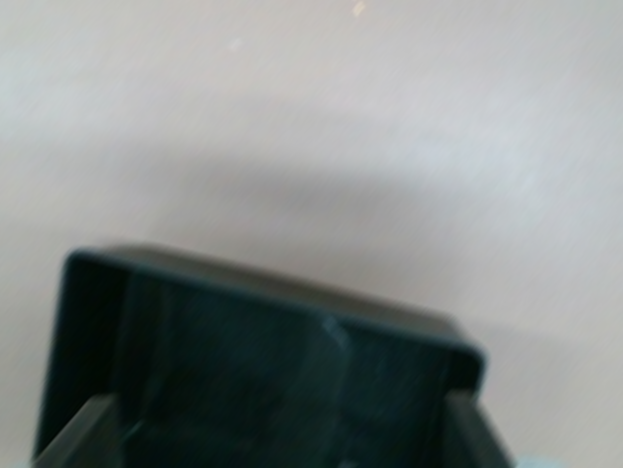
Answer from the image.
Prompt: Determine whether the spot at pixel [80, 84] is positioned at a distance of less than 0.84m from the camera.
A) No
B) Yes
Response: B

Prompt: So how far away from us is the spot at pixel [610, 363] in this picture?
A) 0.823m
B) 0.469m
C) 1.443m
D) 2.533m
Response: B

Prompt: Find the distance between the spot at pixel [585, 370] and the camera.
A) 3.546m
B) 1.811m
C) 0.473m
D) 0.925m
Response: C

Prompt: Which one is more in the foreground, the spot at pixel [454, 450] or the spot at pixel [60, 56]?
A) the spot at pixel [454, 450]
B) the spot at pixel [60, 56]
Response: A

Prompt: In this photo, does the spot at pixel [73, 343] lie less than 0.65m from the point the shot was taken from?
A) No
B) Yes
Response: B

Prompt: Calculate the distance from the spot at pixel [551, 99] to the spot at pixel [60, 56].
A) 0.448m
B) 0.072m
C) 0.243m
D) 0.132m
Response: A

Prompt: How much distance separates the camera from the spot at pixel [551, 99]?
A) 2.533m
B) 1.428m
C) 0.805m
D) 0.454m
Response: D

